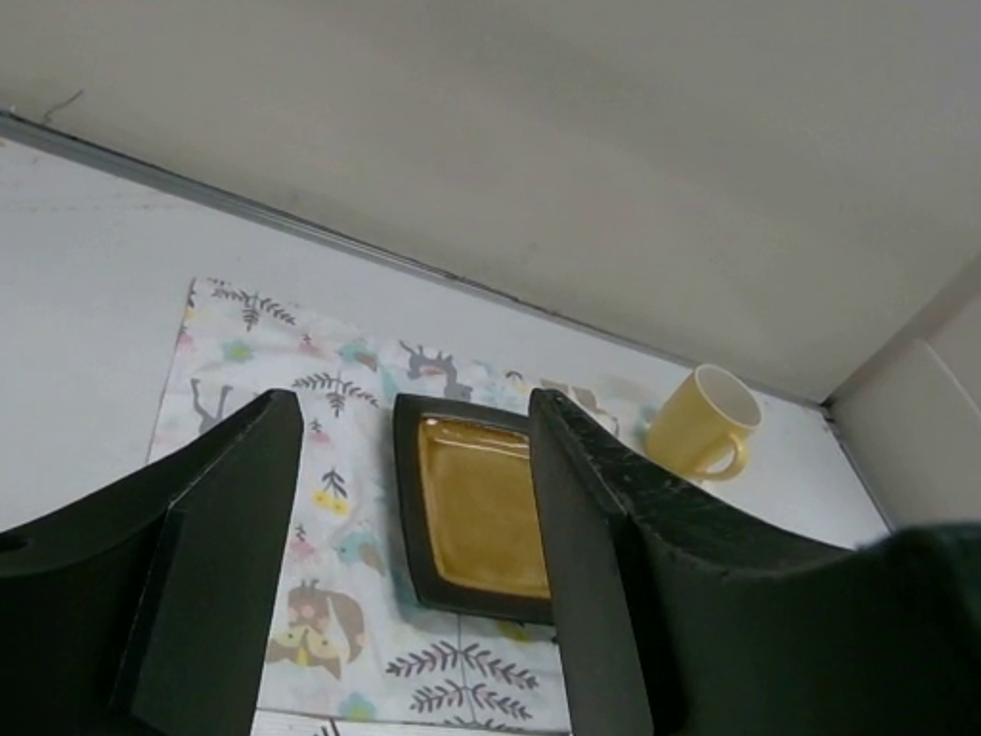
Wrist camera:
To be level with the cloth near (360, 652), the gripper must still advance 53 millimeters.
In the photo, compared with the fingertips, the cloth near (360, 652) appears lower.
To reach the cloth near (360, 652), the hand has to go left.
